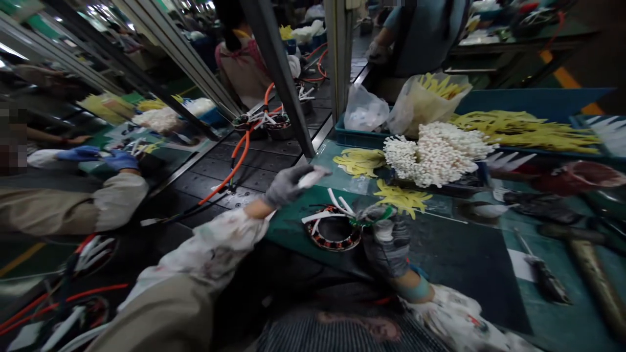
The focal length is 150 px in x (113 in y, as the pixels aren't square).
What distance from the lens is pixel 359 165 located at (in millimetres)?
471

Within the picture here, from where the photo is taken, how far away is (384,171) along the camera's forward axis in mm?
458

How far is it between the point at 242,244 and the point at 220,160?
0.487 m

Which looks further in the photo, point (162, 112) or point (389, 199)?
point (162, 112)

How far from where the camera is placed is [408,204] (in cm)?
38.9

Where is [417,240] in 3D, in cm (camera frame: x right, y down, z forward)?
(24.1, 19.0, 34.4)

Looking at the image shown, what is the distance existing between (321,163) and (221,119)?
0.597 m

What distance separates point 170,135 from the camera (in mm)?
670

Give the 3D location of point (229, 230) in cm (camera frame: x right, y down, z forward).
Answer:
(-13.6, 11.7, 25.5)

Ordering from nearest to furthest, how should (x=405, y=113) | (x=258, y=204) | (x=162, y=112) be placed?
(x=258, y=204) → (x=405, y=113) → (x=162, y=112)

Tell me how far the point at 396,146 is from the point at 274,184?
0.288 meters

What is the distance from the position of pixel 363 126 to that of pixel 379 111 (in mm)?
87

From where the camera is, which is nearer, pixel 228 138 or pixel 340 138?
pixel 340 138

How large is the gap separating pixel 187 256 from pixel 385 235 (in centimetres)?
31.5

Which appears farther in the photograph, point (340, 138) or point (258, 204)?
point (340, 138)

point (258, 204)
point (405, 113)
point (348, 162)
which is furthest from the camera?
point (348, 162)

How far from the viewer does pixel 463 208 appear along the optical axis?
366 millimetres

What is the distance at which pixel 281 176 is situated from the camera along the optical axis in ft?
0.880

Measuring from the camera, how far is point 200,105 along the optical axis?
721 millimetres

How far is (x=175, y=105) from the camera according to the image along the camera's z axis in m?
0.511

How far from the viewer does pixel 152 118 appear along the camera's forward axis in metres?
0.624

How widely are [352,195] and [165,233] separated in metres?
0.578

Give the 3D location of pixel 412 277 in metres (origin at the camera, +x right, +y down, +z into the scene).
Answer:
(0.154, 0.201, 0.231)
